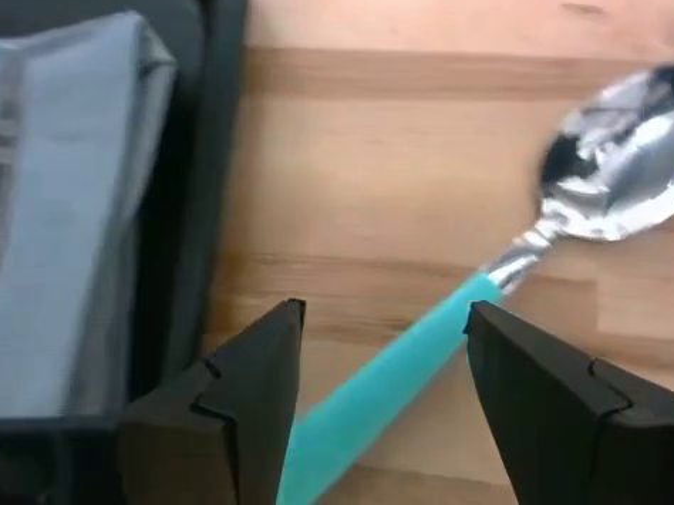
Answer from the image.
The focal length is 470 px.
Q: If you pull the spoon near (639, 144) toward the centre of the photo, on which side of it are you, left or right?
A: Left.
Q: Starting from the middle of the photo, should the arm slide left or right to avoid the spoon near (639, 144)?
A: Left.
